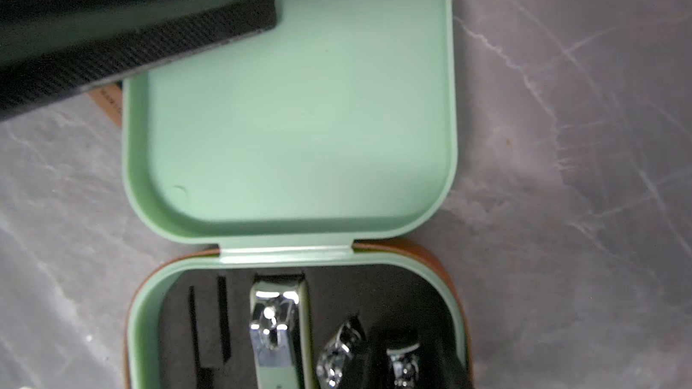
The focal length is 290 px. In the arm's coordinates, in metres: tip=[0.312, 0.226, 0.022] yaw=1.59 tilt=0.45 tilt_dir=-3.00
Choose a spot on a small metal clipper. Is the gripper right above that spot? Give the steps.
Small metal clipper: at (403, 369)
Going straight down, the gripper lands at: (391, 359)
Gap right in the image ≈ 0.005 m
Gap up in the image ≈ 0.001 m
Image right, in the arm's axes = (cos(yaw), sin(yaw)) = (cos(1.59), sin(1.59)) = (-0.019, 1.000)
Image up, in the arm's axes = (-sin(yaw), cos(yaw)) = (-1.000, -0.019)
Move = gap right × image right + gap up × image up = 0.005 × (-0.019, 1.000) + 0.001 × (-1.000, -0.019) = (-0.001, 0.005) m
New position = tip + move = (0.312, 0.226) + (-0.001, 0.005) = (0.311, 0.231) m
Distance to move = √((-0.001)² + 0.005²) = 0.005 m
Lined up (within 0.02 m)? 0.005 < 0.02, so yes
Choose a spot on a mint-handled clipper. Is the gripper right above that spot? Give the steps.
Mint-handled clipper: at (279, 364)
Going straight down, the gripper lands at: (391, 359)
Gap right in the image ≈ -0.038 m
Gap up in the image ≈ -0.003 m
Image right, in the arm's axes = (cos(yaw), sin(yaw)) = (cos(1.59), sin(1.59)) = (-0.019, 1.000)
Image up, in the arm's axes = (-sin(yaw), cos(yaw)) = (-1.000, -0.019)
Move = gap right × image right + gap up × image up = -0.038 × (-0.019, 1.000) + (-0.003) × (-1.000, -0.019) = (0.004, -0.038) m
New position = tip + move = (0.312, 0.226) + (0.004, -0.038) = (0.316, 0.188) m
Distance to move = √(0.004² + (-0.038)²) = 0.038 m
Lined up (within 0.02 m)? 0.038 ≥ 0.02, so no
